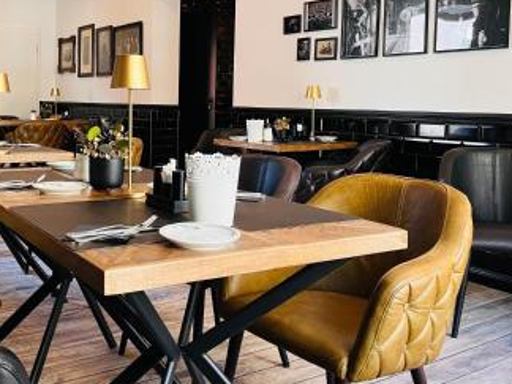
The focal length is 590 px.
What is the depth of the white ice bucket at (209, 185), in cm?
158.4
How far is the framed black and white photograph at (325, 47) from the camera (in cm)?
541.4
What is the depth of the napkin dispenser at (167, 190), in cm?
182.4
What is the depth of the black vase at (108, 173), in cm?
219.3
